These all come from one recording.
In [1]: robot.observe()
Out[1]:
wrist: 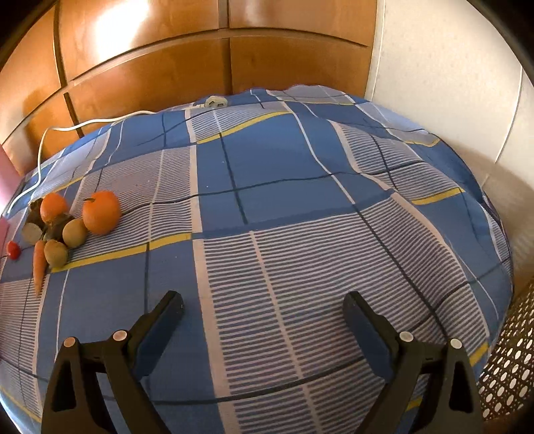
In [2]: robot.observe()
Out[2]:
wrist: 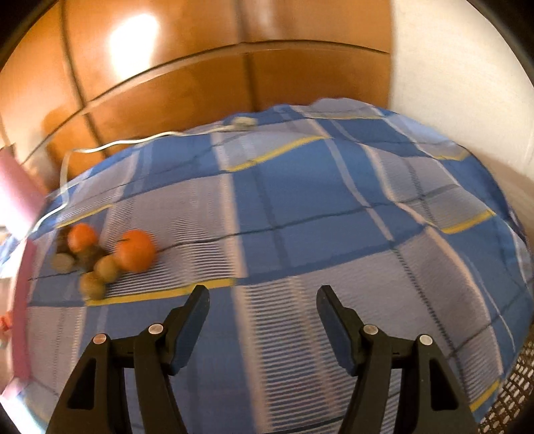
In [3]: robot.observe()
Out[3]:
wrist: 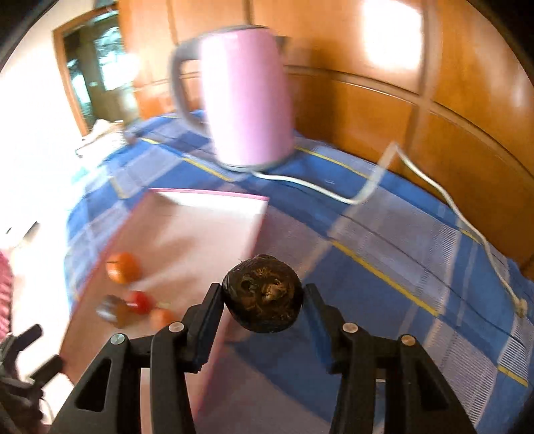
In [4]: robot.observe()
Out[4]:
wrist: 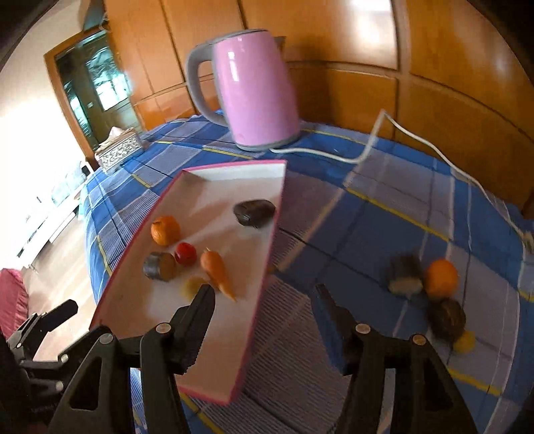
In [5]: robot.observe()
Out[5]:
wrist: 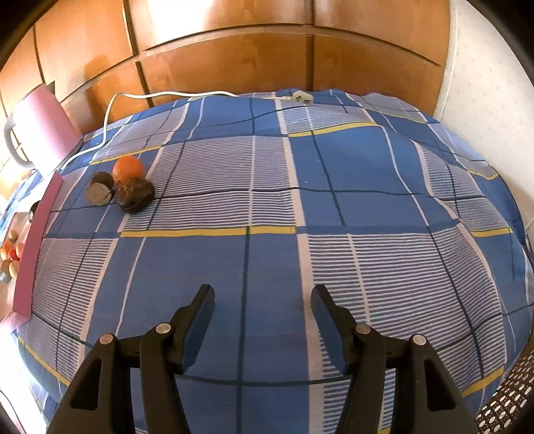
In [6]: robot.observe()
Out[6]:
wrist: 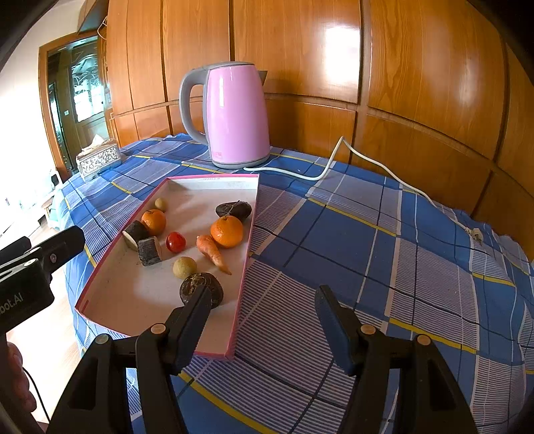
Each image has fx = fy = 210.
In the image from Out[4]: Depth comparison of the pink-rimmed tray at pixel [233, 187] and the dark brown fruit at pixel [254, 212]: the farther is the pink-rimmed tray.
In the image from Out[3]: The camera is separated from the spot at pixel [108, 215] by 0.310 metres.
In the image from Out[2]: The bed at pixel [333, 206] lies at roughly 0.190 metres from the camera.
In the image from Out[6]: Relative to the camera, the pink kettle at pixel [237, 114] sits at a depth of 0.368 metres.
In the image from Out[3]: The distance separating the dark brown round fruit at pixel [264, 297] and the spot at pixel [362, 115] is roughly 0.373 metres.
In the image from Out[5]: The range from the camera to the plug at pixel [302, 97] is 0.288 metres.
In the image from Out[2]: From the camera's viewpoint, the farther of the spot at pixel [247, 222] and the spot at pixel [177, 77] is the spot at pixel [177, 77].
